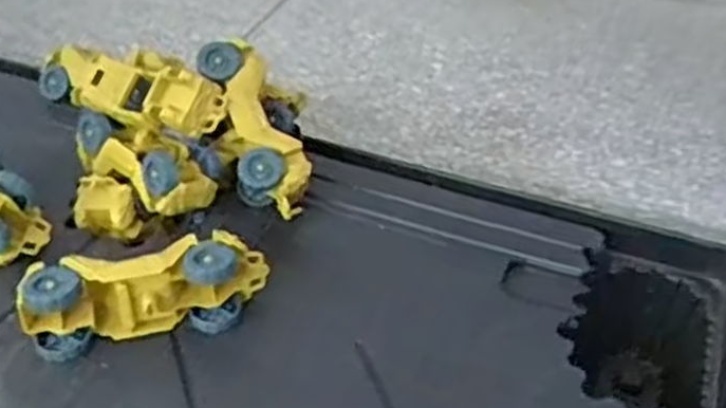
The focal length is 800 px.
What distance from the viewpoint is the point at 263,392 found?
57.0 centimetres

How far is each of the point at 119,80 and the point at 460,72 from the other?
19.39 inches

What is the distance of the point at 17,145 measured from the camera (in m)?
0.834

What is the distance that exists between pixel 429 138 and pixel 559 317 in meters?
0.417

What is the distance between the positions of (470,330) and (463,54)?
22.95 inches

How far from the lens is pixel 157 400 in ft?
1.869

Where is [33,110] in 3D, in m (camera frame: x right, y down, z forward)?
(-0.345, -0.098, 0.851)

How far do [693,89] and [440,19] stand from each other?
1.220 feet

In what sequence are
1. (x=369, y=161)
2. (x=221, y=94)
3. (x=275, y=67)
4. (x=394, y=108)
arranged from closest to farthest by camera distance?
(x=221, y=94)
(x=369, y=161)
(x=394, y=108)
(x=275, y=67)

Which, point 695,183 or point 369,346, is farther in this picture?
point 695,183

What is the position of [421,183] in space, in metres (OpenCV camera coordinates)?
(0.055, -0.019, 0.746)

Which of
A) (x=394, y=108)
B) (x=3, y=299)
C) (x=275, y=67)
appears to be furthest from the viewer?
(x=275, y=67)

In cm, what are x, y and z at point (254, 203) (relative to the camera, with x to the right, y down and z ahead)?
(-9.9, -0.1, 73.2)

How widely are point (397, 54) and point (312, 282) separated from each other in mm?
563

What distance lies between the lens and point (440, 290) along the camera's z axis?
25.67 inches

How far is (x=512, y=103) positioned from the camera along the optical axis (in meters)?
1.038

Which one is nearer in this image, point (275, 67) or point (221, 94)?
point (221, 94)

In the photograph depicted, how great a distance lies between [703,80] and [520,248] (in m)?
0.574

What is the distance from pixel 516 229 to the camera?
0.699 meters

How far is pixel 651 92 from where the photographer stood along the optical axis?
105.1 centimetres

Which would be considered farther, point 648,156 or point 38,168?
point 648,156

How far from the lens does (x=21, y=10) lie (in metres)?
1.288

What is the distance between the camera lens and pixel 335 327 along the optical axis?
2.020ft
